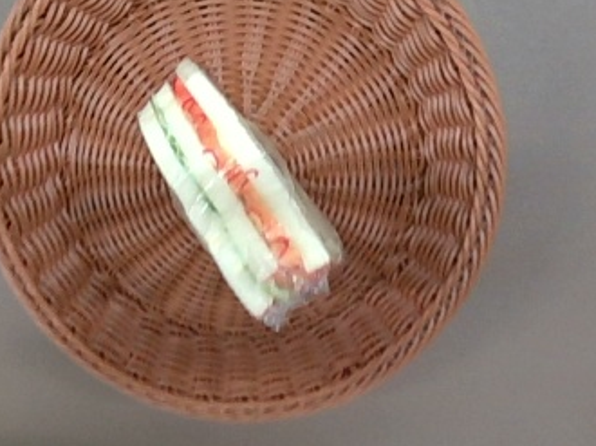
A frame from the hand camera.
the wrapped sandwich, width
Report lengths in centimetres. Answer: I'd say 5.6 cm.
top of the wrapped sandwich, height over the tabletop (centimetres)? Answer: It reaches 13.1 cm.
